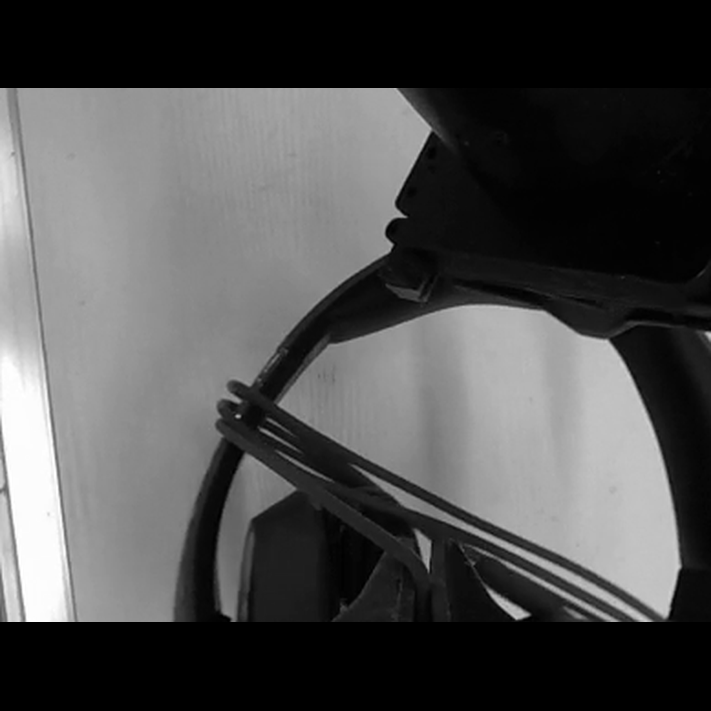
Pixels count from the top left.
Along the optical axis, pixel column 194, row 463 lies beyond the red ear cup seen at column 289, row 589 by 12.6 centimeters.
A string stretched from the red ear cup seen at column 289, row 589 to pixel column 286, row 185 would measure 19.5 centimeters.
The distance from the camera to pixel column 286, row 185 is 32.7 centimeters.
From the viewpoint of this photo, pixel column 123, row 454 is 30.4 centimeters away.
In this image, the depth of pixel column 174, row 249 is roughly 31.3 centimeters.
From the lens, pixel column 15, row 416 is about 29.3 centimeters away.
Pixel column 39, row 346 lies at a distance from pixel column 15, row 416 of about 2.9 centimeters.
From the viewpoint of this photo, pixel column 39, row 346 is 29.6 centimeters away.
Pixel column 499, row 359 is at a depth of 35.5 centimeters.
